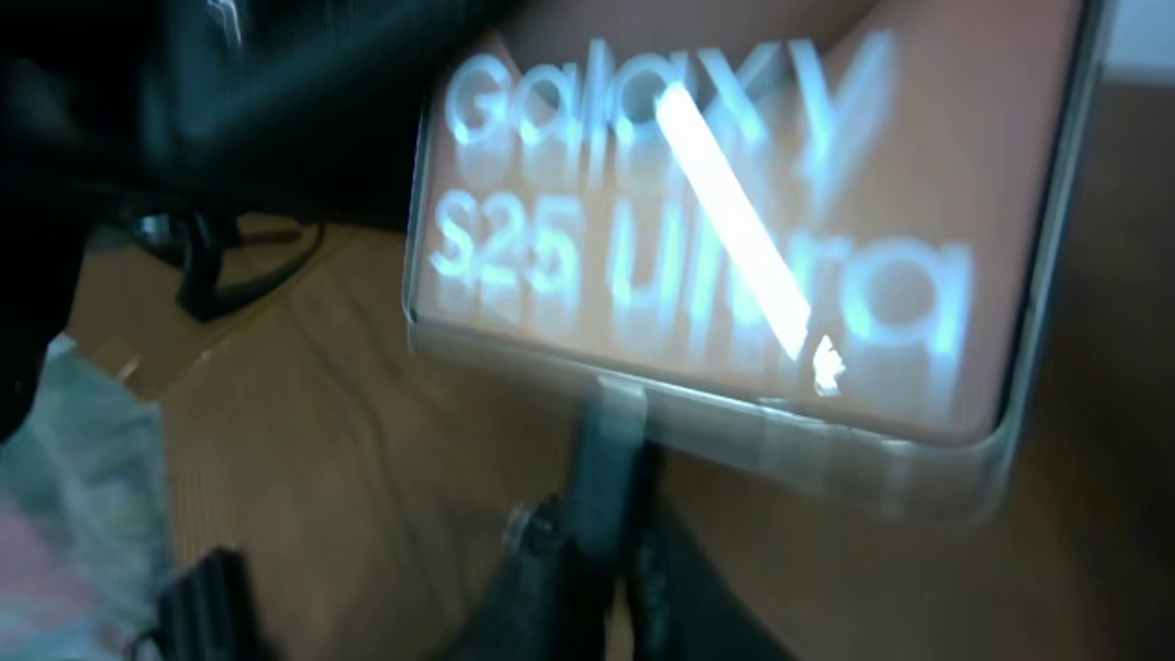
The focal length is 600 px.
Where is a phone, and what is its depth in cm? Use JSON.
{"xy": [744, 184], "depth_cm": 6.9}
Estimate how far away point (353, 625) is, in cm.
39.8
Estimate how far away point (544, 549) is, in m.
0.075
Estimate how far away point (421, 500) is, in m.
0.445
